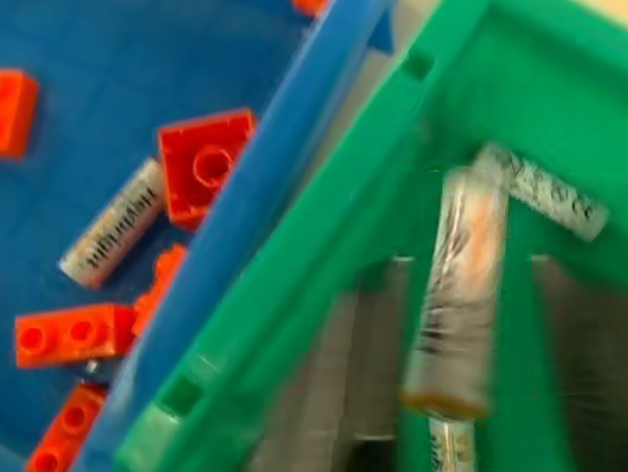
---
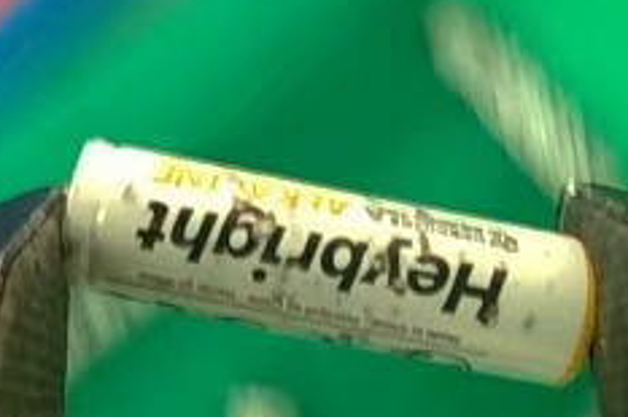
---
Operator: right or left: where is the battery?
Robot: left
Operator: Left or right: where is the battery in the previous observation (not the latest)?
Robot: left
